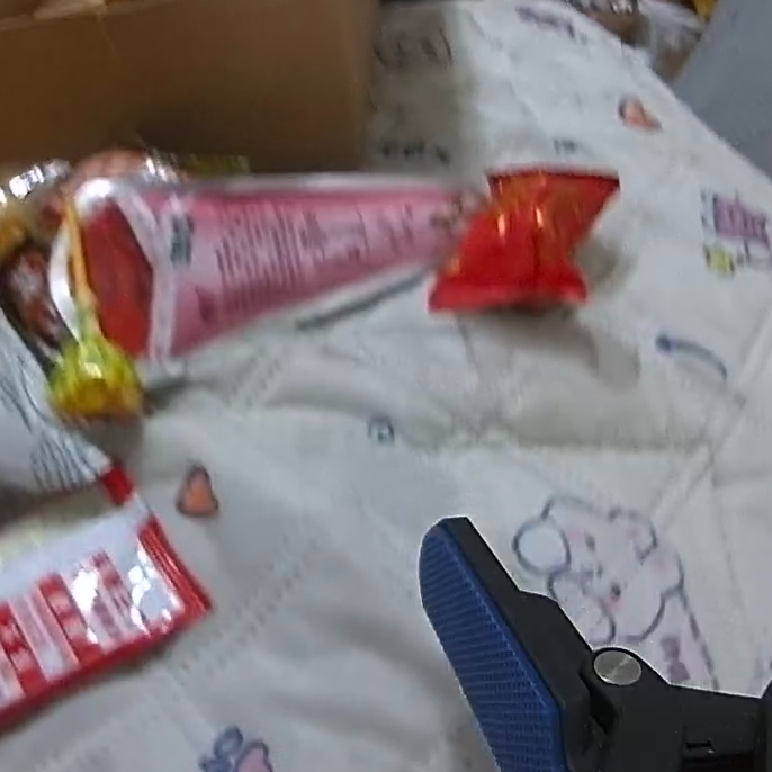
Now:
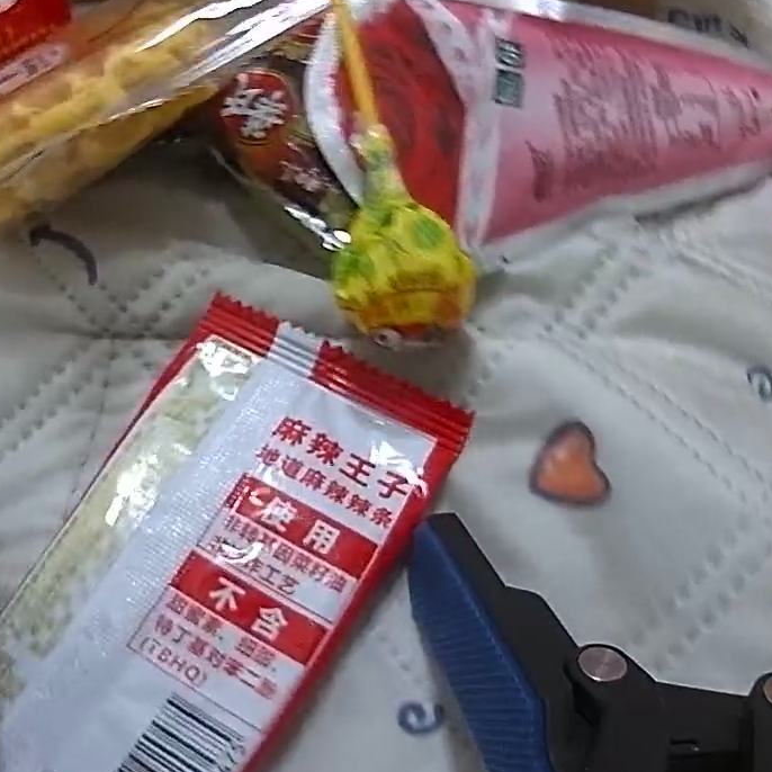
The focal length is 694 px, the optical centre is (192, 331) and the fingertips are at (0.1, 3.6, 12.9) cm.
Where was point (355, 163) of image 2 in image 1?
[76, 316]
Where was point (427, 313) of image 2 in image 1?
[101, 408]
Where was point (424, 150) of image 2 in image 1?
[125, 301]
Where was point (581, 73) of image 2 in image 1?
[237, 230]
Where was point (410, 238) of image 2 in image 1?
[89, 361]
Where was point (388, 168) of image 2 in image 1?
[90, 318]
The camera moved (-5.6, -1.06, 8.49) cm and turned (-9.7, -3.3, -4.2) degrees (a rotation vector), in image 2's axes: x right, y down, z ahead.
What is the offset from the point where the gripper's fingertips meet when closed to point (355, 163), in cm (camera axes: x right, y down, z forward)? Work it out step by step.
Same point in image 1: (76, 316)
Lens distortion: small
With the camera's turn undone = (76, 316) rotated by (9.7, 3.3, 4.2) degrees = (121, 190)
Shift in x = 121 - 355 = -234 px
Pixels from centre = 121 - 192 = -71 px
Depth = (focal length * move right - pixels from centre * move ahead) / shift = (694 * (-5.6) - (-71) * 8.49) / (-234) = (-3886.4 - (-602.79)) / (-234) = -3283.61 / (-234) = 14.0 cm
Right of the camera = (x - centre x) * depth / focal length = (355 - 192) * 14.0 / 694 = 3.3 cm
Down from the camera = (y - centre y) * depth / focal length = (163 - 331) * 14.0 / 694 = -3.4 cm
From the fingertips = (right, down, depth) - fingertips = (3.3, -3.4, 14.0) - (0.1, 3.6, 12.9) = (3.2, -7.0, 1.1) cm
Between the fingers? no
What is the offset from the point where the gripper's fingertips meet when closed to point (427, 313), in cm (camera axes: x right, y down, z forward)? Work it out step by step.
Same point in image 1: (101, 408)
Lens distortion: small
With the camera's turn undone = (101, 408) rotated by (9.7, 3.3, 4.2) degrees = (141, 285)
Shift in x = 141 - 427 = -286 px
Pixels from centre = 141 - 192 = -51 px
Depth = (focal length * move right - pixels from centre * move ahead) / shift = (694 * (-5.6) - (-51) * 8.49) / (-286) = (-3886.4 - (-432.99)) / (-286) = -3453.41 / (-286) = 12.1 cm
Right of the camera ~ 4.3 cm
Down from the camera ~ -0.3 cm
From the fingertips = (right, down, depth) - fingertips = (4.3, -0.3, 12.1) - (0.1, 3.6, 12.9) = (4.2, -3.9, -0.8) cm
Between the fingers? no
